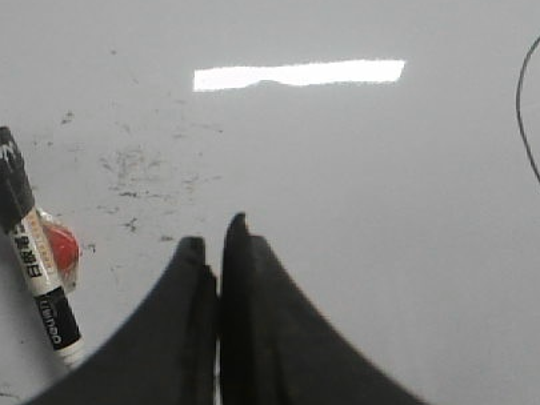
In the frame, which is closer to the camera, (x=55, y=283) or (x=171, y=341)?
(x=171, y=341)

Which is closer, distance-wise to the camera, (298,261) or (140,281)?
(140,281)

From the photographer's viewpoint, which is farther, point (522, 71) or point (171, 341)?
point (522, 71)

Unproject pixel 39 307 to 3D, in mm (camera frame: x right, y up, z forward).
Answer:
(-111, -50, 316)

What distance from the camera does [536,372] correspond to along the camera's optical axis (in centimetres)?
40.1

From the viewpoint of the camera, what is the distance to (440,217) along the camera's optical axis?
37.9 cm

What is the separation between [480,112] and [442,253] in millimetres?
82

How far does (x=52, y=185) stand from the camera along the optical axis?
0.33 meters

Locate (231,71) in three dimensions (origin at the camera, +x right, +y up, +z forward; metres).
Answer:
(-0.020, 0.070, 0.344)

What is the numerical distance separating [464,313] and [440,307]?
0.048ft

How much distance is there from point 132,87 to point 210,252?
97 mm

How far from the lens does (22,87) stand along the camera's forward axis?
0.32m

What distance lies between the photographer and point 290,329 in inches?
3.37

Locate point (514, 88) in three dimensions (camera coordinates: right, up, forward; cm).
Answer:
(13.6, 6.4, 37.2)

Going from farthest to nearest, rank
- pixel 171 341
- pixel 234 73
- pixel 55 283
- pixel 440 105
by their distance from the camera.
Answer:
1. pixel 440 105
2. pixel 234 73
3. pixel 55 283
4. pixel 171 341

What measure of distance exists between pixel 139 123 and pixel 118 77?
0.086ft

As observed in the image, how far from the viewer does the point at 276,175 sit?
0.36 metres

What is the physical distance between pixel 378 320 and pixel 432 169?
0.09 m

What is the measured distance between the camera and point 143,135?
1.111 feet

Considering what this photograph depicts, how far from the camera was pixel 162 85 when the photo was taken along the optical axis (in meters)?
0.34

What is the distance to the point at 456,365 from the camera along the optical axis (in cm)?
39.5

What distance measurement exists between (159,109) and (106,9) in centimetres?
5.8

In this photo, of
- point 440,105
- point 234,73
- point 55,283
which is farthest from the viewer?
point 440,105
